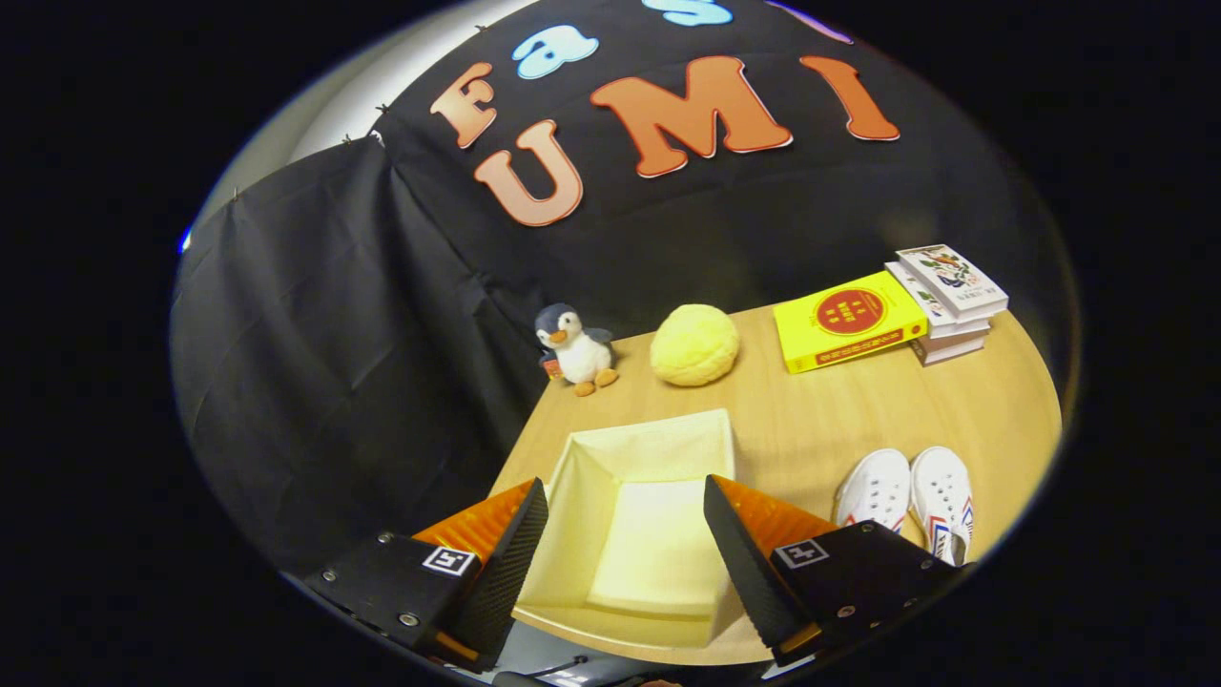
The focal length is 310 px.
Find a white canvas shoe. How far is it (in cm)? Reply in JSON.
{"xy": [866, 492], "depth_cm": 24.0}
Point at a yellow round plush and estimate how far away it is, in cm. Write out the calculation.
Location: (693, 351)
Edge pixels: (651, 345), (738, 345)
Apparent size = 738 - 651 = 87 px
Real size ≈ 15.4 cm
Distance from the camera = focal length * real size / apparent size = 310 * 15.4 / 87 = 54.9 cm
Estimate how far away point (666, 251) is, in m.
0.724
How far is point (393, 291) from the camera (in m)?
0.759
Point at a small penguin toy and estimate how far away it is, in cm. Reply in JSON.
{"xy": [578, 344], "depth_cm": 66.8}
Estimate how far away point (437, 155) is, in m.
0.654
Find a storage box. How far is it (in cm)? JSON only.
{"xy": [630, 575], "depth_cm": 30.5}
